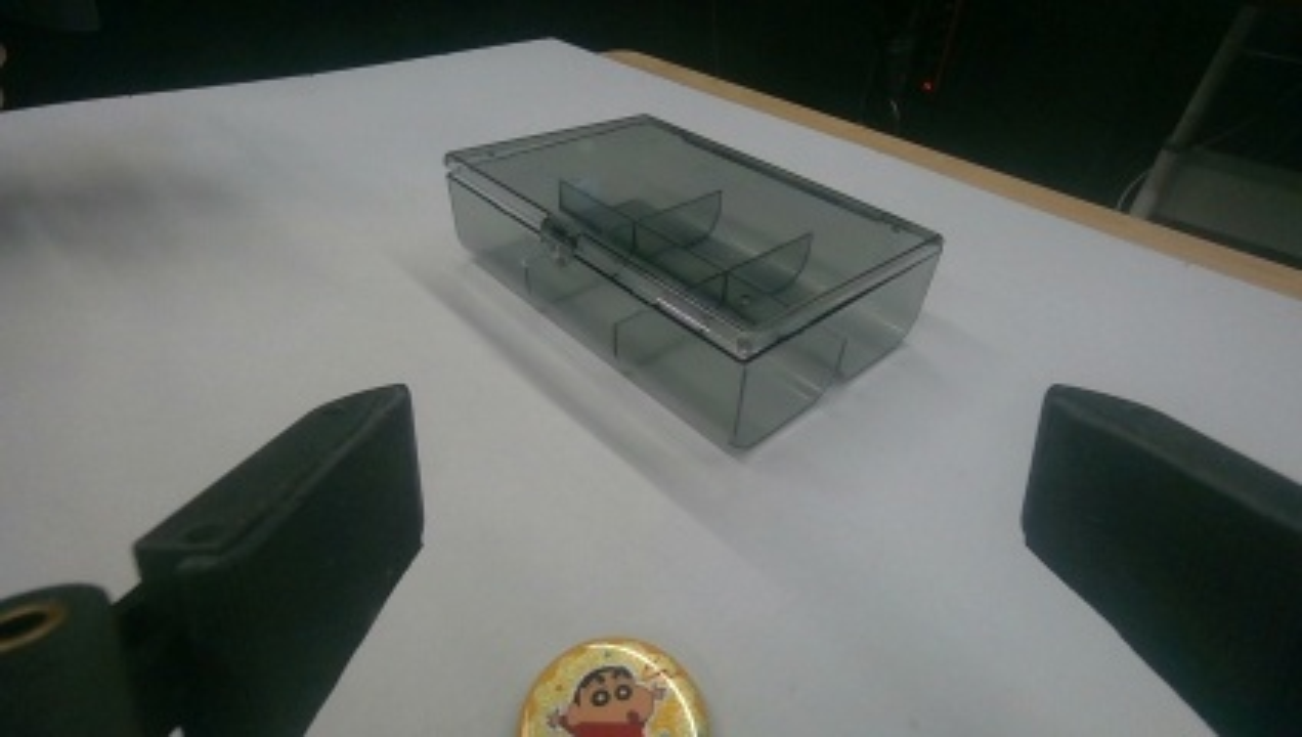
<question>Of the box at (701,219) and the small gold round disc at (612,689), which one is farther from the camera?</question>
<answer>box</answer>
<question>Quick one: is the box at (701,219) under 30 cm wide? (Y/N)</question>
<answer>Y</answer>
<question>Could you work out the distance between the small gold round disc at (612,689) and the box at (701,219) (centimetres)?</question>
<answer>25</answer>
